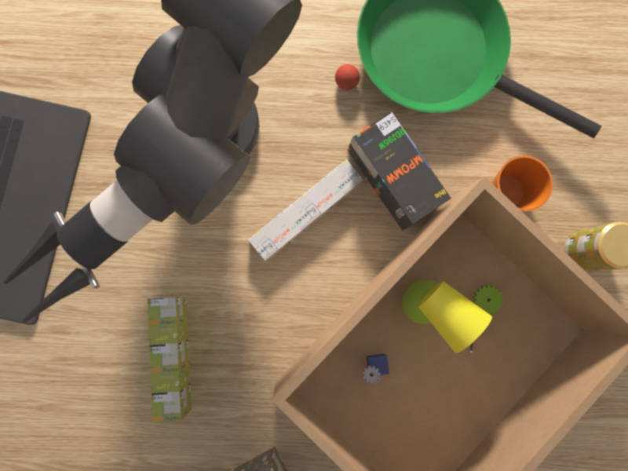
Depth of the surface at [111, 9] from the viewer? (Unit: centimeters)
Maybe 102.1 centimetres.
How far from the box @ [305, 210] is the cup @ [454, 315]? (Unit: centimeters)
Close to 27.0 centimetres.
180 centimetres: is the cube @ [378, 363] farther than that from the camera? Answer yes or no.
No
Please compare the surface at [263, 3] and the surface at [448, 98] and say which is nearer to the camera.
That's the surface at [263, 3].
